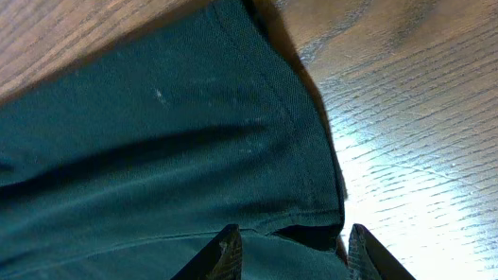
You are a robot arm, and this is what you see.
Prompt: What's the remaining forward stroke to the dark fabric at column 164, row 147? Reply in plain English.
Response: About 3.8 inches, forward only.

Prompt: Within 1.6 inches, is the end effector aimed at the dark fabric at column 164, row 147? True or false?
Response: false

